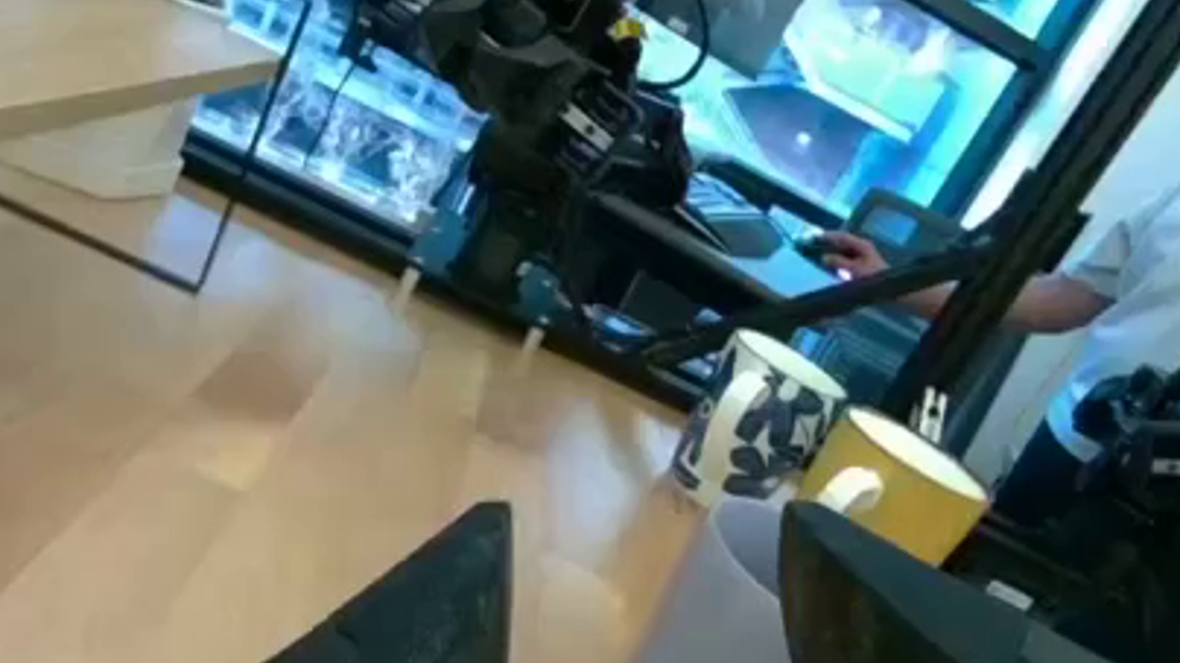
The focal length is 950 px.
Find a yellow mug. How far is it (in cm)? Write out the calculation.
Pixel: (886, 477)
Edges: (824, 446), (974, 525)
Apparent size = √((974 − 824)² + (525 − 446)²) = 170 px
Actual size ≈ 8.9 cm
Distance from the camera = focal length × actual size / apparent size = 950 × 8.9 / 170 = 49.7 cm
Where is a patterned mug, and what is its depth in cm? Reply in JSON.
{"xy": [769, 407], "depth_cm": 59.9}
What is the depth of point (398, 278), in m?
0.751
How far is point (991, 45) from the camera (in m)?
3.492
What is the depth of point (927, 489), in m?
0.504
